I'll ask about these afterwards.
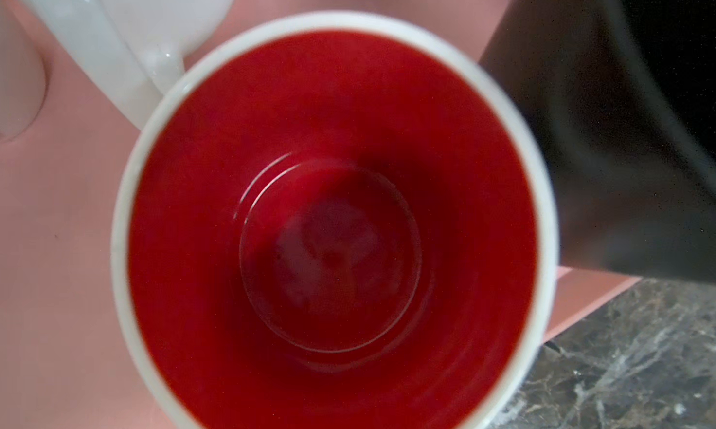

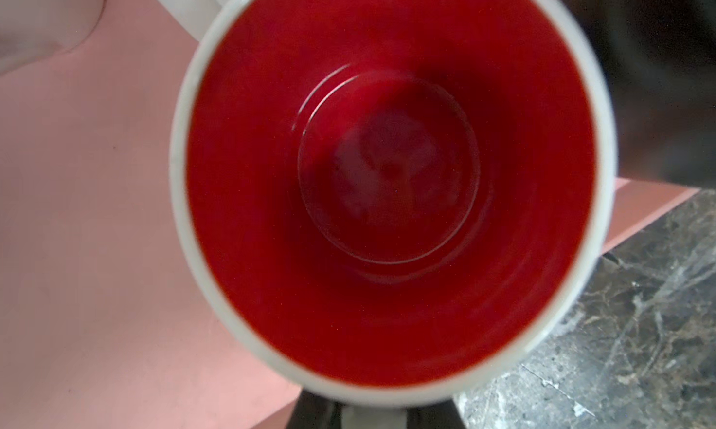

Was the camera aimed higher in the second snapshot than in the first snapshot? no
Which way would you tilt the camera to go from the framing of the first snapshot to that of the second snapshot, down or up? down
